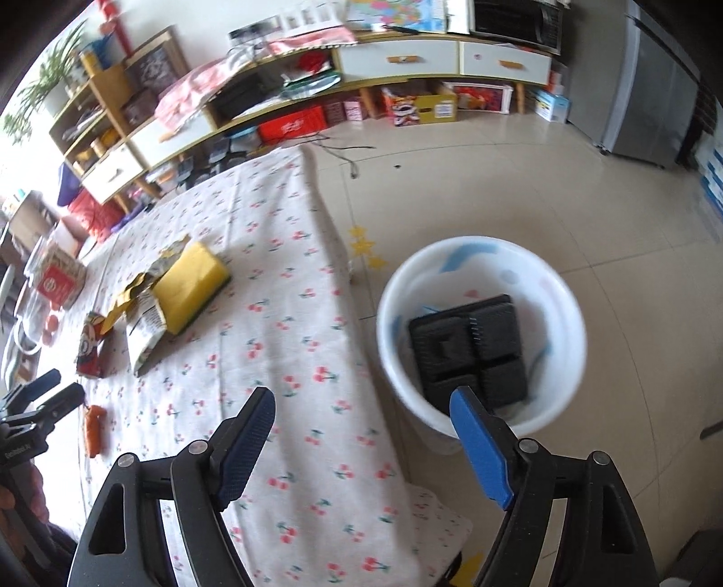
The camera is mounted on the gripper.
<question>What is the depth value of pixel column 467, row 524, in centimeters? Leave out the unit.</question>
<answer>26.8</answer>
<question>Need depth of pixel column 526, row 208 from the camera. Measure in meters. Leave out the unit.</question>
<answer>0.663</answer>
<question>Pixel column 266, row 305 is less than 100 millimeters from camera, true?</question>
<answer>no</answer>
